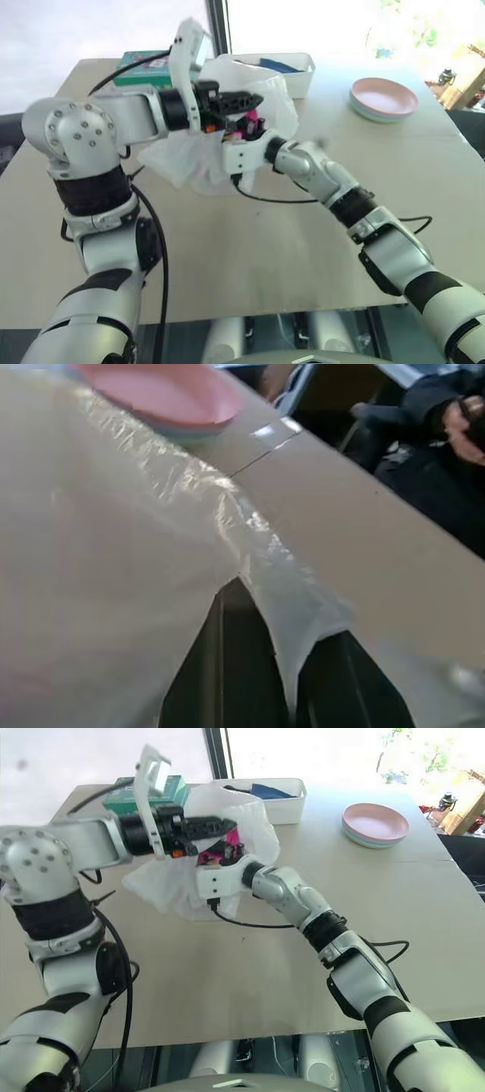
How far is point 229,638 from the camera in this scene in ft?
0.225

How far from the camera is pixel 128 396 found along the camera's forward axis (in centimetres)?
54.0

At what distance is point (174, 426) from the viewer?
1.627 feet

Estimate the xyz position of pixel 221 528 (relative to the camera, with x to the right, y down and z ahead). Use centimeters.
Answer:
(-0.4, -0.4, 10.0)

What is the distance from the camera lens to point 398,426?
3.454ft

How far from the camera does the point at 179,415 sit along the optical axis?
0.564 m

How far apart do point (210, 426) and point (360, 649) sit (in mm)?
478

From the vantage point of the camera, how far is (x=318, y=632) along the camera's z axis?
7.5 centimetres

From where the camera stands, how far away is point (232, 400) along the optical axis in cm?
59.3

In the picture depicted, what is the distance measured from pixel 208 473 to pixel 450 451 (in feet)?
3.102

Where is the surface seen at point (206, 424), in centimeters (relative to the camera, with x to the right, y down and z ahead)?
(-3.8, -12.5, 52.0)

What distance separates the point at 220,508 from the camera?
107 millimetres

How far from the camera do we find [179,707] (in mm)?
64

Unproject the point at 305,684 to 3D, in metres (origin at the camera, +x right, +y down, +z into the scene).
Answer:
(0.009, 0.019, 0.068)

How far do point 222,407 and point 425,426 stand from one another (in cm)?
57.3
